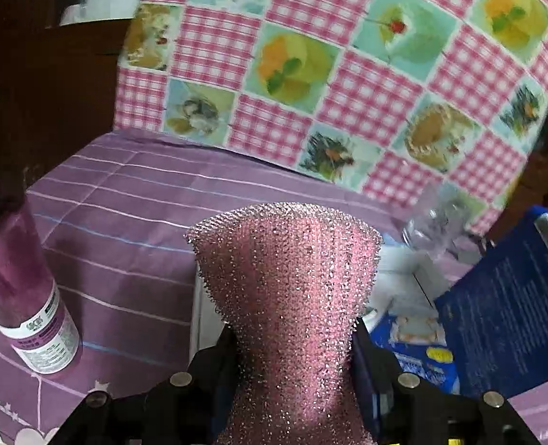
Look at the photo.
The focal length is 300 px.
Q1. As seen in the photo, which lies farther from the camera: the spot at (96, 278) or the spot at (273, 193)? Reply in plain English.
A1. Of the spot at (96, 278) and the spot at (273, 193), the more remote from the camera is the spot at (273, 193).

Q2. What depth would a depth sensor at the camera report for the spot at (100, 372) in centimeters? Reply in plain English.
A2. The spot at (100, 372) appears at a camera distance of 16.9 cm.

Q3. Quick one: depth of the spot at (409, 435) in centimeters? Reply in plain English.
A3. The depth of the spot at (409, 435) is 5.1 cm.

